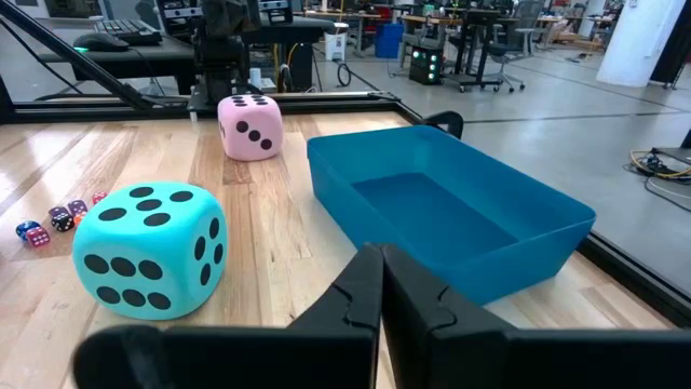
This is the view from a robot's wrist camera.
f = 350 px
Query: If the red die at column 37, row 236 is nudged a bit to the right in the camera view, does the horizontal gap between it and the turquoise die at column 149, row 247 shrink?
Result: yes
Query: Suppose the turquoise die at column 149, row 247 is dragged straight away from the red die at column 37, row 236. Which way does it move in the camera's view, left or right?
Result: right
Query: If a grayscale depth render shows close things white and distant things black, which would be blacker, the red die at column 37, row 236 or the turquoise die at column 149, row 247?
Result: the red die
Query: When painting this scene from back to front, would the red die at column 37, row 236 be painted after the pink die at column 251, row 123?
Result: yes
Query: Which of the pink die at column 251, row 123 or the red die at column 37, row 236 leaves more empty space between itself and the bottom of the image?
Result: the pink die
